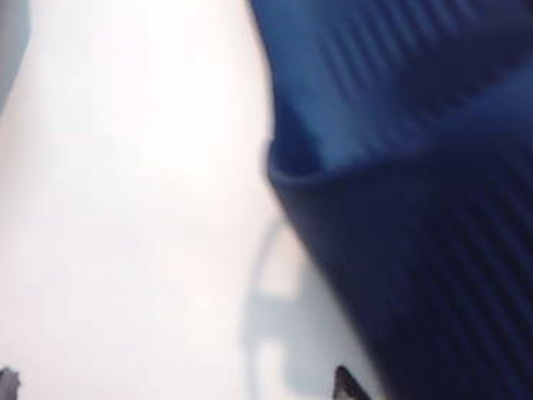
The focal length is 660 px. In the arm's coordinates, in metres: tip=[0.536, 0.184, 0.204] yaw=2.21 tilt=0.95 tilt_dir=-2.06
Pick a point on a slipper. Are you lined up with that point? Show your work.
Slipper: at (480, 178)
Going straight down, the gripper lands at: (399, 348)
Offset right in the image ≈ 0.029 m
Offset up in the image ≈ 0.039 m
Image right, in the arm's axes = (cos(yaw), sin(yaw)) = (cos(2.21), sin(2.21)) = (-0.597, 0.803)
Image up, in the arm's axes = (-sin(yaw), cos(yaw)) = (-0.803, -0.597)
Move = offset right × image right + offset up × image up = 0.029 × (-0.597, 0.803) + 0.039 × (-0.803, -0.597) = (-0.049, 0.000) m
New position = tip + move = (0.536, 0.184) + (-0.049, 0.000) = (0.487, 0.184) m
Length of the move = √((-0.049)² + 0.000²) = 0.049 m
Lined up (within 0.02 m)? 0.049 ≥ 0.02, so no
